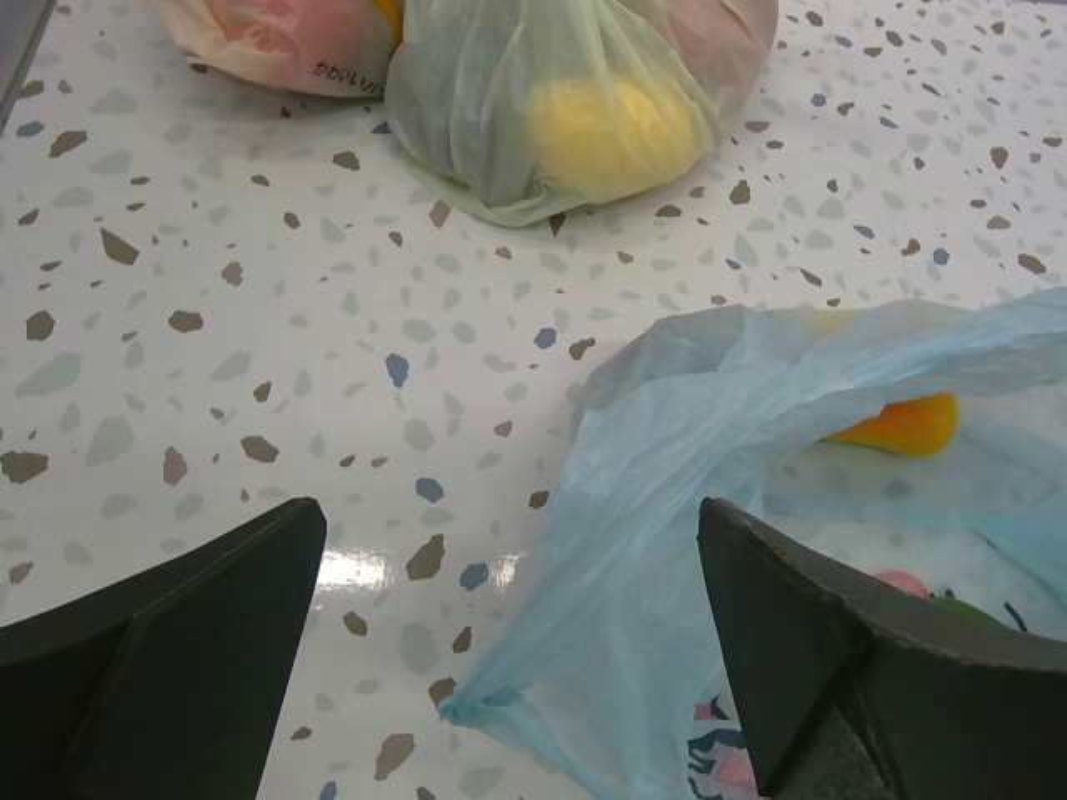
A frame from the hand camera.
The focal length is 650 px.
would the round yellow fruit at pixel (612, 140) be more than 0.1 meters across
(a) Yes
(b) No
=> b
